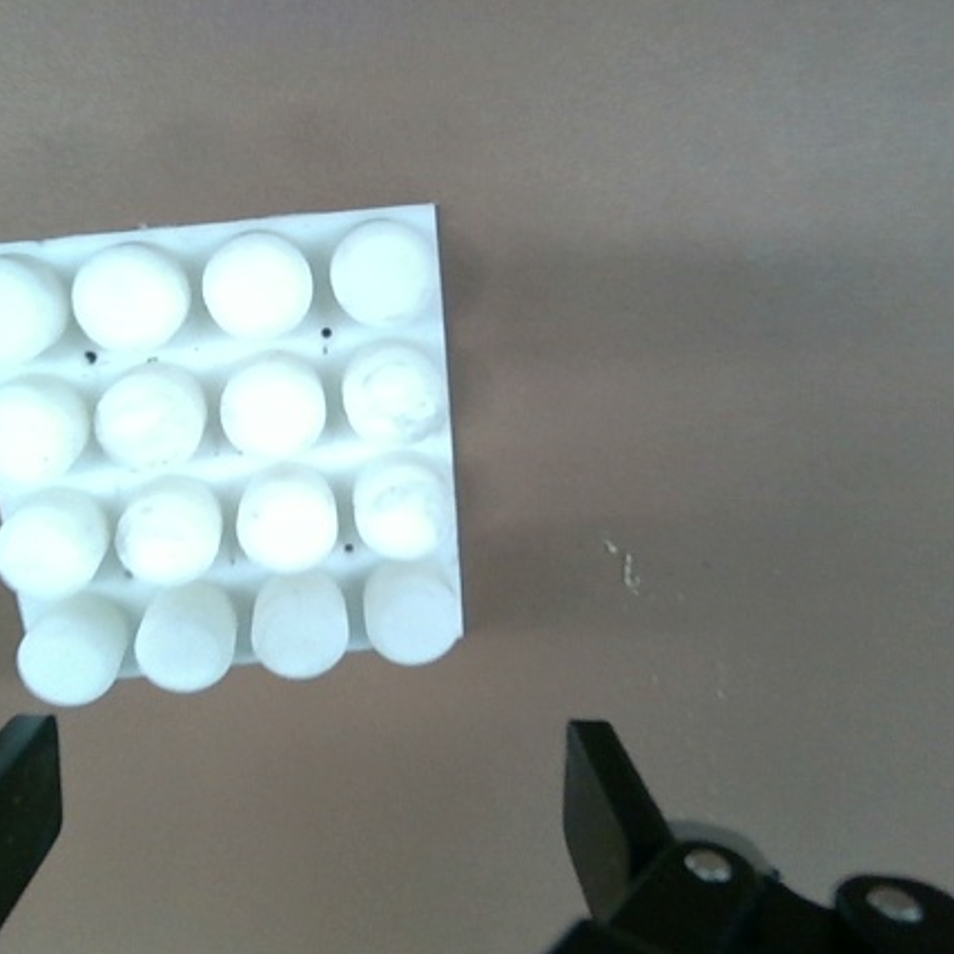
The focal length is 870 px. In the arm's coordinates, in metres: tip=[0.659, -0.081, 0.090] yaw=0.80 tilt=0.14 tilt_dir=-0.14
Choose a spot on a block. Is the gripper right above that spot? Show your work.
Block: at (210, 424)
Spot straight below the gripper: (313, 576)
Error right in the picture ≈ -0.027 m
Error up in the picture ≈ 0.041 m
Picture right, in the arm's axes = (cos(yaw), sin(yaw)) = (cos(0.80), sin(0.80)) = (0.697, 0.717)
Picture up, in the arm's axes = (-sin(yaw), cos(yaw)) = (-0.717, 0.697)
Move = error right × picture right + error up × picture up = -0.027 × (0.697, 0.717) + 0.041 × (-0.717, 0.697) = (-0.048, 0.009) m
Target = tip + move = (0.659, -0.081) + (-0.048, 0.009) = (0.611, -0.072) m
Length of the move = √((-0.048)² + 0.009²) = 0.049 m
Lined up (within 0.02 m)? 0.049 ≥ 0.02, so no
